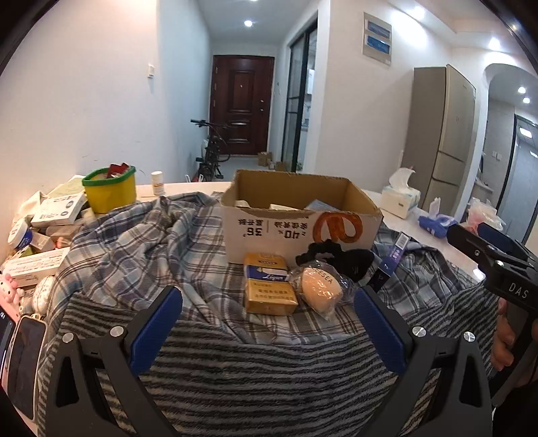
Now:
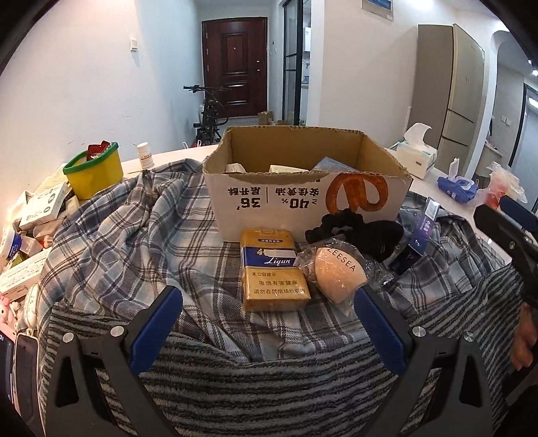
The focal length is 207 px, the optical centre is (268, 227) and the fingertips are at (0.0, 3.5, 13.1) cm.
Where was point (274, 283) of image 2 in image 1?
[270, 291]
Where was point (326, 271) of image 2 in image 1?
[310, 284]
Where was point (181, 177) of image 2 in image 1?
[193, 207]
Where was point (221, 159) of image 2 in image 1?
[231, 196]
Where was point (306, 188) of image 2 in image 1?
[298, 222]
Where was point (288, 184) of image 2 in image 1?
[284, 219]
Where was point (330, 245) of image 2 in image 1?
[314, 265]
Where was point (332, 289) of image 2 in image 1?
[315, 300]
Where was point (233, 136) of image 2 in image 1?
[241, 178]
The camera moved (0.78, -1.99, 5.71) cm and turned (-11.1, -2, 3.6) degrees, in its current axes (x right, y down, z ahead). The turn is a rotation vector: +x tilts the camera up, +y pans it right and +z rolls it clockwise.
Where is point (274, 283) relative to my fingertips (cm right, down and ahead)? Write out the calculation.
Match in image 1: (270, 291)
Lens distortion: small
With the camera's turn undone = (270, 291) rotated by (11.1, 2, -3.6) degrees = (280, 249)
Shift in y = 249 - 283 = -34 px
Pixels from centre = 249 - 227 = 22 px
Depth = (focal length · move down - pixels from centre · move ahead) / shift = (207 · (-1.99) - 22 · 5.71) / (-34) = (-411.93 - 125.62) / (-34) = -537.55 / (-34) = 15.8 cm
Right of the camera = (x - centre x) · depth / focal length = (274 - 268) · 15.8 / 207 = 0.5 cm
Down from the camera = (y - centre y) · depth / focal length = (283 - 227) · 15.8 / 207 = 4.3 cm
From the fingertips = (right, down, depth) - fingertips = (0.5, 4.3, 15.8) - (0.0, 3.5, 13.1) = (0.5, 0.8, 2.7) cm
Would the fingertips close on that exact spot? no
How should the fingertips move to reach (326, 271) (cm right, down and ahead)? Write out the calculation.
Match in image 1: (310, 284)
Lens distortion: small
With the camera's turn undone = (310, 284) rotated by (11.1, 2, -3.6) degrees = (318, 240)
Shift in y = 240 - 271 = -31 px
Pixels from centre = 240 - 227 = 13 px
Depth = (focal length · move down - pixels from centre · move ahead) / shift = (207 · (-1.99) - 13 · 5.71) / (-31) = (-411.93 - 74.23) / (-31) = -486.16 / (-31) = 15.7 cm
Right of the camera ≈ 4.6 cm
Down from the camera ≈ 3.5 cm
From the fingertips = (right, down, depth) - fingertips = (4.6, 3.5, 15.7) - (0.0, 3.5, 13.1) = (4.6, 0.0, 2.6) cm
Would the fingertips close on that exact spot? no
